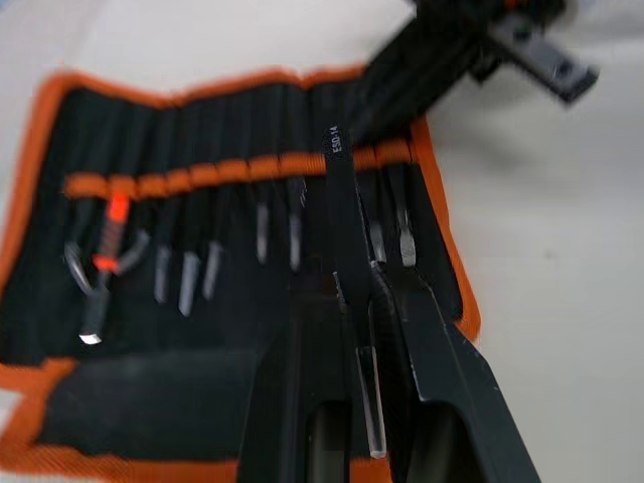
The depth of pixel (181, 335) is 170 mm.
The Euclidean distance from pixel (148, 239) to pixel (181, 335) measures 53 mm.
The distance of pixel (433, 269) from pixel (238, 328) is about 86 mm.
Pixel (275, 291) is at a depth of 174 mm.
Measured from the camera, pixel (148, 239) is 192 mm away.
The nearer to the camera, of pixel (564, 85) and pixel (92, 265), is pixel (564, 85).
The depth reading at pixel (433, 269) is 166 mm.
